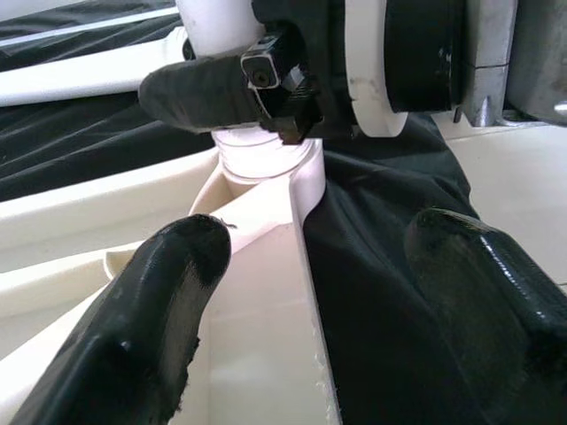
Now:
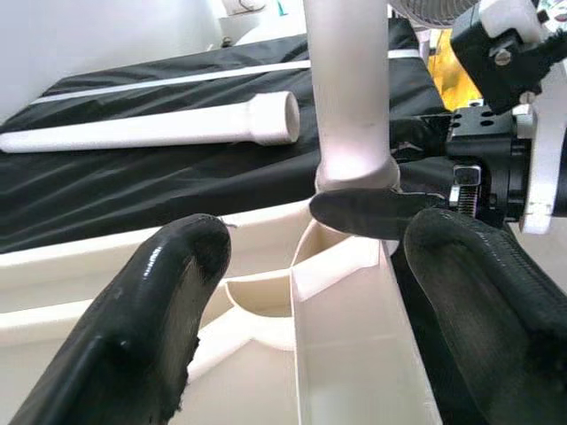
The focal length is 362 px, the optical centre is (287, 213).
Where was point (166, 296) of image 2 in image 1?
on the gripper
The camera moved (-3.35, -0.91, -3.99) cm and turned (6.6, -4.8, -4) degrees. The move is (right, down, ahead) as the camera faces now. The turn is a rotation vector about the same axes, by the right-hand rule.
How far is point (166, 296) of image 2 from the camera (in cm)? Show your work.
Same point in image 1: it moves with the camera, so can't triangulate
Depth by eye ≈ 6.4 cm
